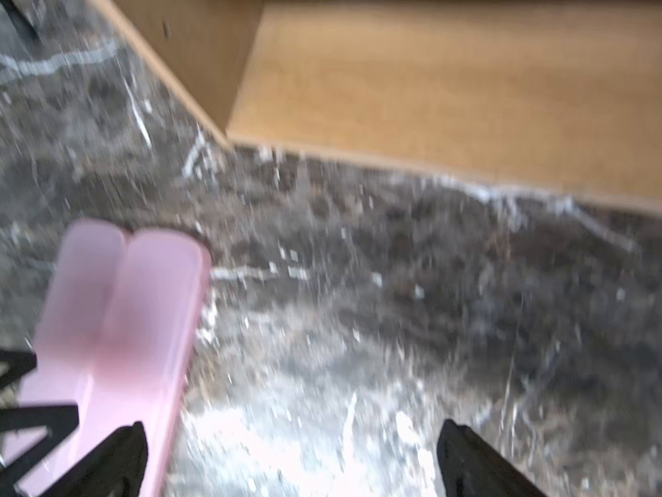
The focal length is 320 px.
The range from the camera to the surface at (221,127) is 9.8 inches.
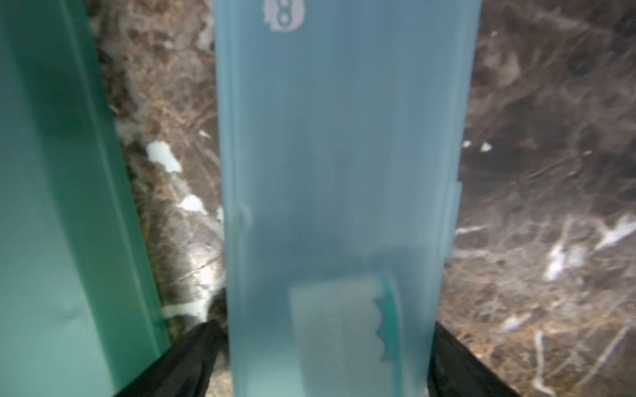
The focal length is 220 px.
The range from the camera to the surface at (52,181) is 2.4 inches.
